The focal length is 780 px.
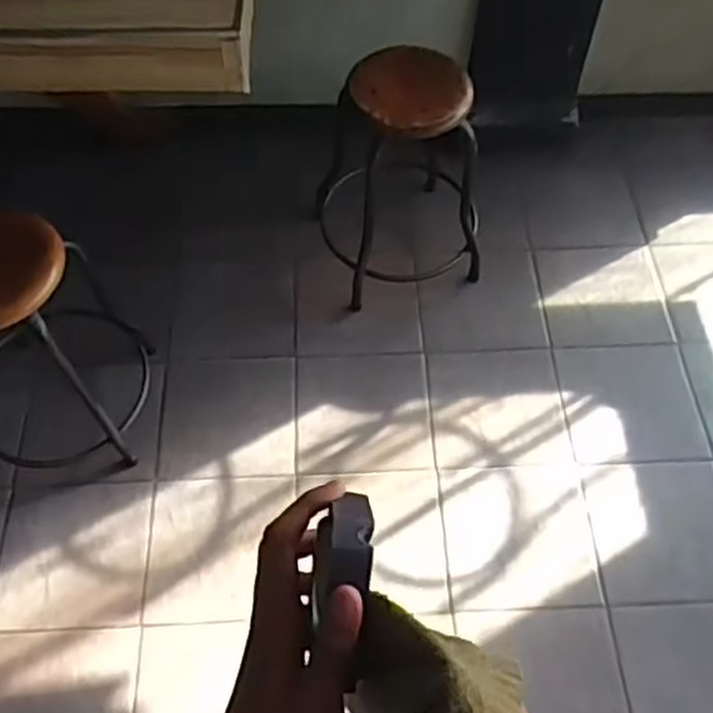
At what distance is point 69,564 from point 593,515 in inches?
40.87

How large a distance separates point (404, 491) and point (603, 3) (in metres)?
1.192

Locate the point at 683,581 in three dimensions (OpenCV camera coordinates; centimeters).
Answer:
(62.8, 43.3, 149.0)

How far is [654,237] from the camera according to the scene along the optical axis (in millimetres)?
1927

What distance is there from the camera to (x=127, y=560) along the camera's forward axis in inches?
59.45

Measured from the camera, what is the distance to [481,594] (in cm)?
148.6

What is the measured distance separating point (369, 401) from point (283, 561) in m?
1.314

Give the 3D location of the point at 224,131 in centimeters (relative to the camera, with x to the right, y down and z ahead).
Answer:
(-31.2, -53.1, 183.9)

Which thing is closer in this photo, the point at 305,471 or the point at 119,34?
the point at 119,34

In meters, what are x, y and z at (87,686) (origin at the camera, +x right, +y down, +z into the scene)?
(-0.481, 0.588, 1.384)

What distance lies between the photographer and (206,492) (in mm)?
1606

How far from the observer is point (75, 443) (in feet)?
5.274

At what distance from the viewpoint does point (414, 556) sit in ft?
5.035

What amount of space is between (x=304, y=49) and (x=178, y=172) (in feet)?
1.361

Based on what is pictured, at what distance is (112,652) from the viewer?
1.418m

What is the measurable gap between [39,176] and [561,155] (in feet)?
4.189

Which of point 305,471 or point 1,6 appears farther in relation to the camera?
point 305,471

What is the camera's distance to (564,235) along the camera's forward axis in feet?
6.346

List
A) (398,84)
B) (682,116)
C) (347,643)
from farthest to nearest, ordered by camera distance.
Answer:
(682,116) → (398,84) → (347,643)

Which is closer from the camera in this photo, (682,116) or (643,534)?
(643,534)

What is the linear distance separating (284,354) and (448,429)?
40.5 cm

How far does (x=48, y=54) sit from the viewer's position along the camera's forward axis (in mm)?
1291

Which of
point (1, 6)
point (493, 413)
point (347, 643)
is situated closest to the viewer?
point (347, 643)
